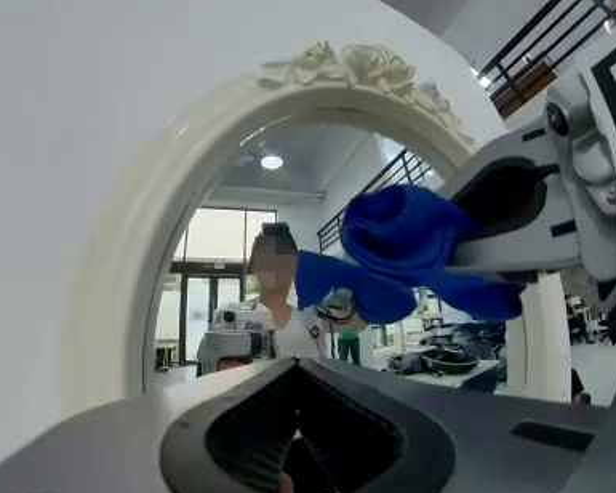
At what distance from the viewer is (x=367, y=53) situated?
0.773 feet

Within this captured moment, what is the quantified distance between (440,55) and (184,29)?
62.5 centimetres

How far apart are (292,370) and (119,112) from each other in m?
0.231

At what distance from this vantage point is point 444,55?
1.659 feet

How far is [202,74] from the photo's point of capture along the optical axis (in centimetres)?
18.8

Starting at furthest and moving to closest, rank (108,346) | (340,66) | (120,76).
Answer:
(340,66) → (120,76) → (108,346)

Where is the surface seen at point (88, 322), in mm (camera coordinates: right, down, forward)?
(-131, 47, 110)

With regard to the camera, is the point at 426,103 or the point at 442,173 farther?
the point at 442,173

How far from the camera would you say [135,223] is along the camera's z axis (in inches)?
5.30

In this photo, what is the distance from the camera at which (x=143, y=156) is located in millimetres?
149

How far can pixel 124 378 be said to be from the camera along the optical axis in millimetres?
110

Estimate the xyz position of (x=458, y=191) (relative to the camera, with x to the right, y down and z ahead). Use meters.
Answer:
(0.102, -0.037, 0.147)

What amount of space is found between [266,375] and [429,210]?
0.116 m

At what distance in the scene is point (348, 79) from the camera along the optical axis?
0.779 ft

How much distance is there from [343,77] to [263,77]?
0.095 meters

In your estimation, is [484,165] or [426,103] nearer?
[484,165]

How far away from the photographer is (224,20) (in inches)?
9.19

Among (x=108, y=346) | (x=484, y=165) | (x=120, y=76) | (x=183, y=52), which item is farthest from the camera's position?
(x=183, y=52)

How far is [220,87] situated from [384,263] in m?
0.205

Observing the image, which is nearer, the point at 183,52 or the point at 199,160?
the point at 199,160

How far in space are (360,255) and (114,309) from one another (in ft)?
0.490

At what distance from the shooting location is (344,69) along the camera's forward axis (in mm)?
235

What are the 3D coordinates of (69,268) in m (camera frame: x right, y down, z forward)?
(-0.153, 0.015, 0.115)
